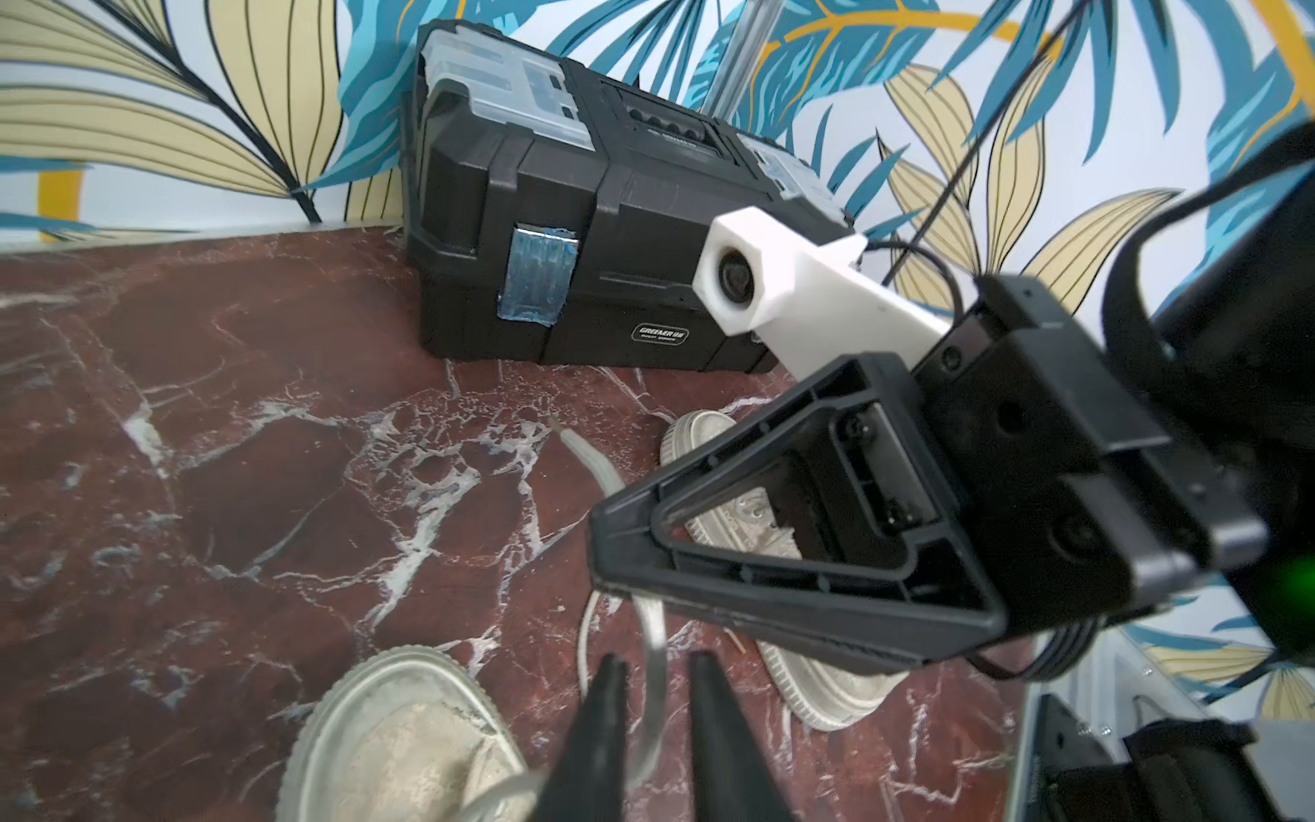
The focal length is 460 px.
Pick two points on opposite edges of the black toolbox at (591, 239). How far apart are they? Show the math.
Real span ≈ 25.2 cm
Edges: (543, 362), (650, 95)
Span in the image = √((650 − 543)² + (362 − 95)²) = 288 px
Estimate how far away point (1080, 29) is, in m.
0.44
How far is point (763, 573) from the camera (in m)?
0.10
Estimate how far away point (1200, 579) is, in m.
0.08
